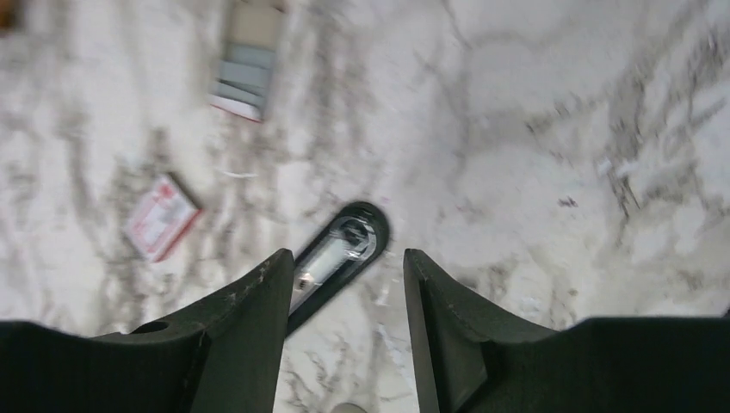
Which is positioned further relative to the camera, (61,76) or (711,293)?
(61,76)

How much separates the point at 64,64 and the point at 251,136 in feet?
0.609

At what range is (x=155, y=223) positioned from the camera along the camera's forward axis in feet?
0.957

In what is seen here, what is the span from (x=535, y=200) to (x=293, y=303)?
0.538 feet

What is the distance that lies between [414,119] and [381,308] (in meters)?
0.128

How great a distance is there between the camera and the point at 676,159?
188mm

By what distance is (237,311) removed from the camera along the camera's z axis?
8.4cm

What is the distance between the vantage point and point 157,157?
291 mm

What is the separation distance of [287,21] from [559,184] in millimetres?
193

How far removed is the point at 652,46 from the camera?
18.2 centimetres

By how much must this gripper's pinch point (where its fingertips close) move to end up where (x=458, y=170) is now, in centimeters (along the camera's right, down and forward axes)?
(6.1, -4.3, 7.3)

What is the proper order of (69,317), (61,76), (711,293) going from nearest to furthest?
(711,293)
(61,76)
(69,317)

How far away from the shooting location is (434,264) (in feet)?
0.400

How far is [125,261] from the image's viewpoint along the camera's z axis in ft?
1.068

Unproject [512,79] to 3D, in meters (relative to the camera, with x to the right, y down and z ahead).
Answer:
(0.079, -0.072, 0.204)

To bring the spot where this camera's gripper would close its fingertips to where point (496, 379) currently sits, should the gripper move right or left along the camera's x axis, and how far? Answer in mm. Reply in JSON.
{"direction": "right", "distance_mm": 26}

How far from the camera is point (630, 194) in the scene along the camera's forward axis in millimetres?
197

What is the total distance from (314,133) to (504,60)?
12.2 cm

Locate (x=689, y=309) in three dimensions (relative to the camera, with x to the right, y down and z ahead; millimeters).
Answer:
(173, 53, 199)

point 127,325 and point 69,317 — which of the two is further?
point 69,317

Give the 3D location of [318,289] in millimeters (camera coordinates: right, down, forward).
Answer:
(-34, 52, 247)

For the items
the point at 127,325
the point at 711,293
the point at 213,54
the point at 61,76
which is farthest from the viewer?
the point at 127,325

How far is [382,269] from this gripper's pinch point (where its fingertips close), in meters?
0.105

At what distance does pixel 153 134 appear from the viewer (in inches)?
11.32

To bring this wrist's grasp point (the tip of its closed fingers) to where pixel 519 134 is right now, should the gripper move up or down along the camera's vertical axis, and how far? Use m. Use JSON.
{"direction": "up", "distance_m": 0.061}

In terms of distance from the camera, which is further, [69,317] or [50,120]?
[69,317]

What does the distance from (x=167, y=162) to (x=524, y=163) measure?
258 mm
